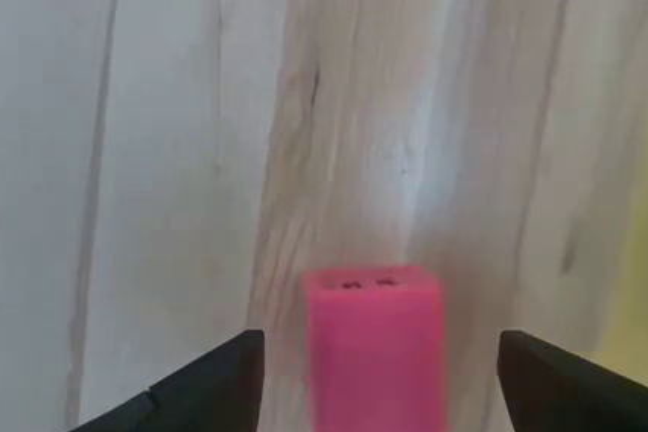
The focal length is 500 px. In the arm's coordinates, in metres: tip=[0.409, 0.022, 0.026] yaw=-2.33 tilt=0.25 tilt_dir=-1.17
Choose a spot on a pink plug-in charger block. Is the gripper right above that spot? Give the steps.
Pink plug-in charger block: pixel (376, 361)
Where the gripper would land: (381, 342)
Gap right in the image ≈ -0.002 m
Gap up in the image ≈ -0.004 m
Image right, in the arm's axes = (cos(yaw), sin(yaw)) = (cos(-2.33), sin(-2.33)) = (-0.688, -0.725)
Image up, in the arm's axes = (-sin(yaw), cos(yaw)) = (0.725, -0.688)
Move = gap right × image right + gap up × image up = -0.002 × (-0.688, -0.725) + (-0.004) × (0.725, -0.688) = (-0.002, 0.004) m
Goal = tip + move = (0.409, 0.022) + (-0.002, 0.004) = (0.407, 0.026) m
Distance to move = √((-0.002)² + 0.004²) = 0.004 m
Lined up (within 0.02 m)? 0.004 < 0.02, so yes
